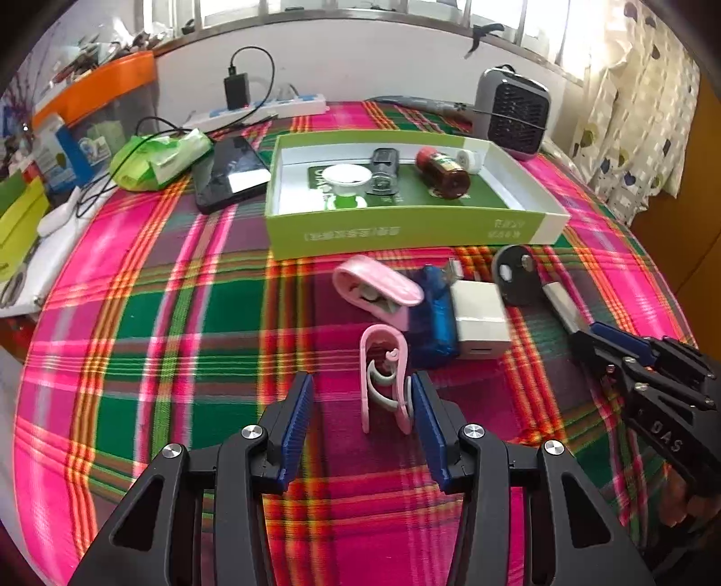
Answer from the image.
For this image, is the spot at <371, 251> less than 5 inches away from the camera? No
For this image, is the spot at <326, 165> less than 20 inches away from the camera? Yes
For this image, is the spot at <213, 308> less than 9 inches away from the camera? Yes
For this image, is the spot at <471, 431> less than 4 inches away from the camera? Yes
